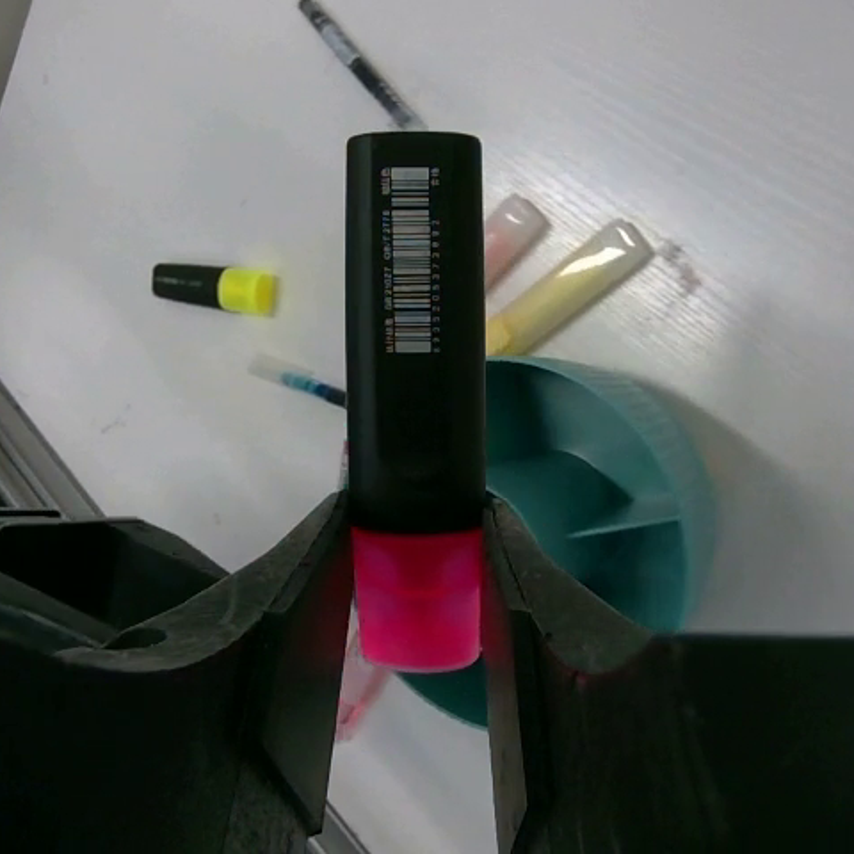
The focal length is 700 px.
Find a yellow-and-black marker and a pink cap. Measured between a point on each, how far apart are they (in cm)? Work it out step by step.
Yellow-and-black marker: at (233, 289), depth ≈ 43.5 cm
Pink cap: at (415, 579), depth ≈ 9.7 cm
Difference in the image plane ≈ 16.5 cm
Depth difference = 43.5 - 9.7 = 33.8 cm
Straight-line distance = √(difference in the image plane² + depth difference²) = √(16.5² + 33.8²) = 37.6 cm
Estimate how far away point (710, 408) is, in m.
0.316
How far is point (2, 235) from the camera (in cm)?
59.0
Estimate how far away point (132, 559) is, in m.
0.229
